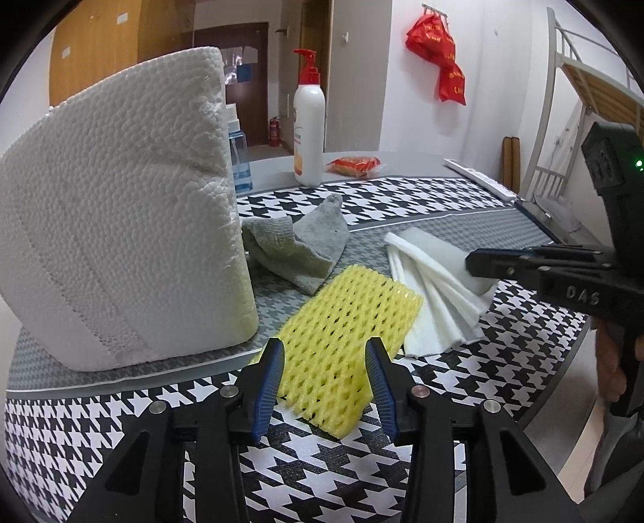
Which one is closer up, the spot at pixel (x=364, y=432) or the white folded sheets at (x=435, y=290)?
Of the two, the spot at pixel (x=364, y=432) and the white folded sheets at (x=435, y=290), the one nearest the camera is the spot at pixel (x=364, y=432).
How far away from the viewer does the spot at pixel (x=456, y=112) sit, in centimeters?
The distance between the lens and the spot at pixel (x=456, y=112) is 121.8 centimetres.
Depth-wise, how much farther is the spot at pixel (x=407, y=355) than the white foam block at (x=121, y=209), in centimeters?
The depth of the spot at pixel (x=407, y=355) minus the depth of the white foam block at (x=121, y=209) comes out to 8.3 centimetres.
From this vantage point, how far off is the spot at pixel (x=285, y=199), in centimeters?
The spot at pixel (x=285, y=199) is at a depth of 30.3 centimetres.
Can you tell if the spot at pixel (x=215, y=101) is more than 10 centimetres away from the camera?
nope
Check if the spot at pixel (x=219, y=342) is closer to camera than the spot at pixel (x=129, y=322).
nope
